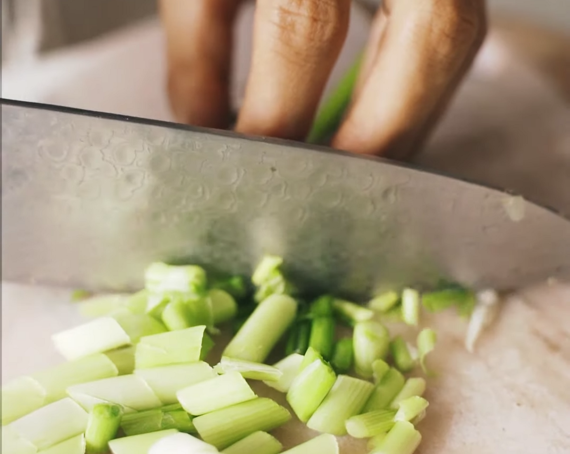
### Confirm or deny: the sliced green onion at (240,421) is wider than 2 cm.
No

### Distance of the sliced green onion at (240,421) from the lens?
About 23.0 cm.

